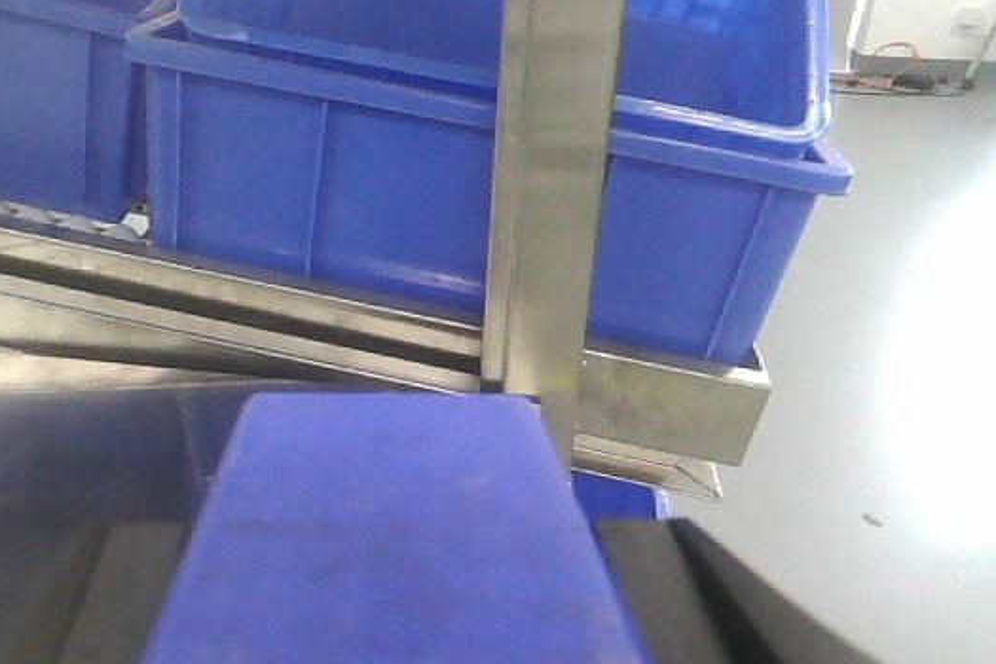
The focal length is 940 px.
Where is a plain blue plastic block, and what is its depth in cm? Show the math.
Location: (395, 634)
Edge pixels: (166, 604), (621, 604)
Apparent span = 621 - 166 = 455 px
Real span ≈ 3.9 cm
Distance = focal length * real span / apparent span = 940 * 3.9 / 455 = 8.1 cm
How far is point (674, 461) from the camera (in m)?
0.68
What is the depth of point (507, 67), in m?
0.52
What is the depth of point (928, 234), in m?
2.75
